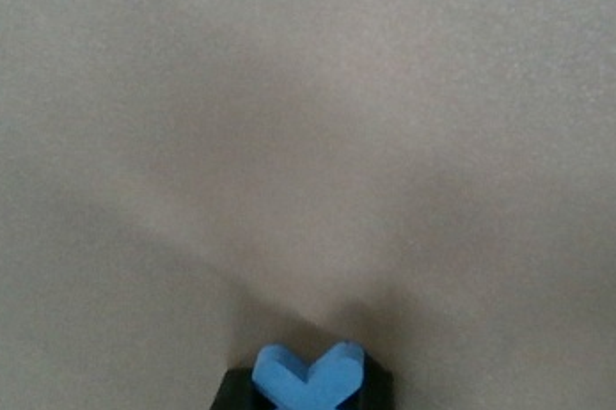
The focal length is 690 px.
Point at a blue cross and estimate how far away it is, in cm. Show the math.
Position in the image: (308, 396)
Endpoints: (261, 395), (349, 398)
Size in pixels = √((349 − 261)² + (398 − 395)²) = 88 px
Actual size ≈ 1.9 cm
Distance = focal length × actual size / size in pixels = 690 × 1.9 / 88 = 14.9 cm
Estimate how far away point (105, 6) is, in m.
0.14
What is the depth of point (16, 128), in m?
0.14
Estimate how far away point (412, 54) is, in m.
0.14
